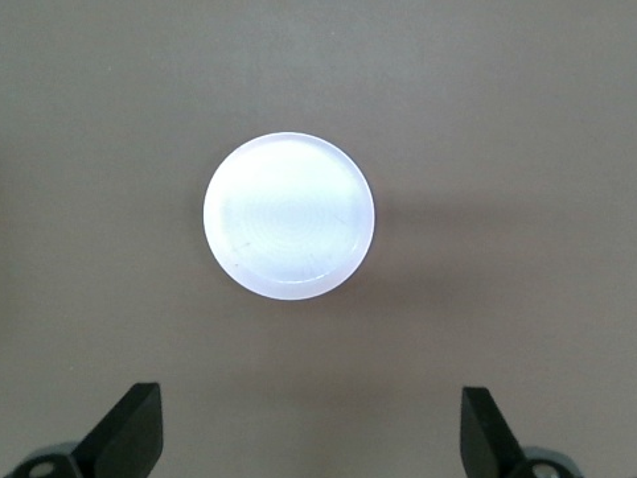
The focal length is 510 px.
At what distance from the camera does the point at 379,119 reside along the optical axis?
0.54 meters

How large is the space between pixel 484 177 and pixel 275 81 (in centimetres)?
24.8

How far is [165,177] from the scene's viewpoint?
0.57m

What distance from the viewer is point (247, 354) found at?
61.0 centimetres

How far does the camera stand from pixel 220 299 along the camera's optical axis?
59.6 cm

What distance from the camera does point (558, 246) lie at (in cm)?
56.1

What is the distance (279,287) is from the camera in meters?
0.58

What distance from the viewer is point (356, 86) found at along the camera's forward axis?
534 millimetres

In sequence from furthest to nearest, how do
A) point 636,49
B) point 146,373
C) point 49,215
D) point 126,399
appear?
point 146,373
point 49,215
point 636,49
point 126,399

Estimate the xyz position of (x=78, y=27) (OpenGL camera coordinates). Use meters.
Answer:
(-0.250, 0.221, -0.535)

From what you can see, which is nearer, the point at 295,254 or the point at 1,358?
the point at 295,254

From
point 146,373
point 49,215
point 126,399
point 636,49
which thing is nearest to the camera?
point 126,399

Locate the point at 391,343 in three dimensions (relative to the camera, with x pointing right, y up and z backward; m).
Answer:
(0.086, -0.122, -0.597)

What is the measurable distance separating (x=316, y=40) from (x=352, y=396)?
0.41m

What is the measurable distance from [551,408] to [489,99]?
1.225 feet

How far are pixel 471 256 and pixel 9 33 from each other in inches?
21.60

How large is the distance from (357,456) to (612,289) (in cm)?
36.0

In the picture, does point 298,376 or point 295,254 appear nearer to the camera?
point 295,254

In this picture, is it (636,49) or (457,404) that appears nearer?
(636,49)

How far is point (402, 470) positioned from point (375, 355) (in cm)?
15.4

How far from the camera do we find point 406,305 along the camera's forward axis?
0.59 m

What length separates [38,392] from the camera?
0.63m

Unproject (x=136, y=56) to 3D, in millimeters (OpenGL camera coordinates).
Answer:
(-191, 193, -539)
